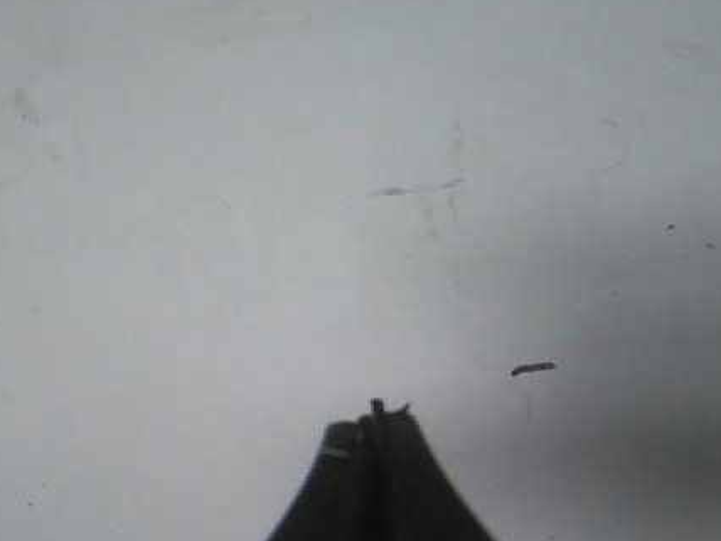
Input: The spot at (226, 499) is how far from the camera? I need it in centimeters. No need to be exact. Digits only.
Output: 32
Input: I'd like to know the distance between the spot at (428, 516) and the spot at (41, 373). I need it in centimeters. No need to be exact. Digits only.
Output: 27
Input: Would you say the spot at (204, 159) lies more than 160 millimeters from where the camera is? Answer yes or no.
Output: yes
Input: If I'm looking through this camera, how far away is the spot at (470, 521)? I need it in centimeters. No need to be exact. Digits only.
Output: 9
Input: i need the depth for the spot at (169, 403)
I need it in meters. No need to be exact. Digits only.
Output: 0.32
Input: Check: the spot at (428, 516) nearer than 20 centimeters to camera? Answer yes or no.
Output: yes
